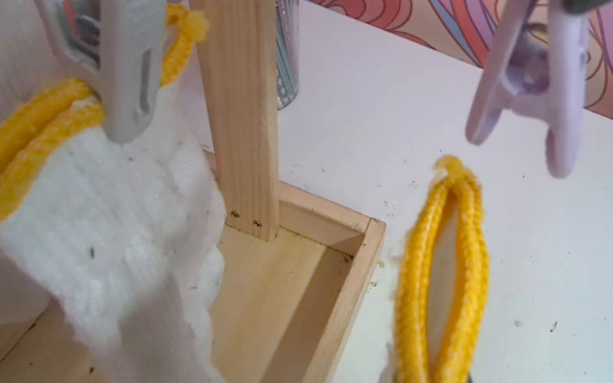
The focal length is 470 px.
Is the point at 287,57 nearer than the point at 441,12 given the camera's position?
Yes

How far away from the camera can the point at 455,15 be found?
62.5 cm

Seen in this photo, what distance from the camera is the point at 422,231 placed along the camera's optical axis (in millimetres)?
99

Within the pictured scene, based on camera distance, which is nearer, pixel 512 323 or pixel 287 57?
pixel 512 323

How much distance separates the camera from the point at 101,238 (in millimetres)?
159

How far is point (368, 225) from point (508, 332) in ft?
0.51

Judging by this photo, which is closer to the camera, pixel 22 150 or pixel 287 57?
pixel 22 150

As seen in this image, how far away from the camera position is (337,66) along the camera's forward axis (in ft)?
1.97

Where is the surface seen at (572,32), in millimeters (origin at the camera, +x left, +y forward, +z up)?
(-45, 70, 25)

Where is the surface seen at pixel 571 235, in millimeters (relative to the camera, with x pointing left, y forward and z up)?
(-282, 463, -48)

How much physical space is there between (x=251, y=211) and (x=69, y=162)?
29.4 cm

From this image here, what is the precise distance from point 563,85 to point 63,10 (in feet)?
0.36

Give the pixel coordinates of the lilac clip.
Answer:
[541,69]

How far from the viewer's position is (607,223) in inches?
18.51

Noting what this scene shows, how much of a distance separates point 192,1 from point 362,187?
270 millimetres

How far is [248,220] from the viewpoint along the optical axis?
0.45 metres

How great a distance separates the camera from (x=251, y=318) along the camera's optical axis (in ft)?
1.41

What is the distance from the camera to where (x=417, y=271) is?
0.311 feet
